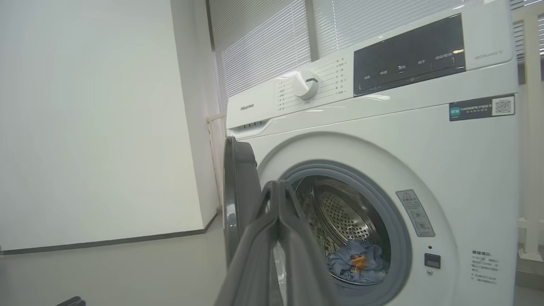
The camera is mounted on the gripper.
More than 0.9 m between the camera and the spot at 338,228? (Y/N)
=> N
Tell me how far into the scene the spot at 113,185 sits, measured from the camera. Report lengths in meters. Just the number.
=> 1.49
Quick one: depth of the spot at 117,127 in meters? Just the number.
=> 1.43
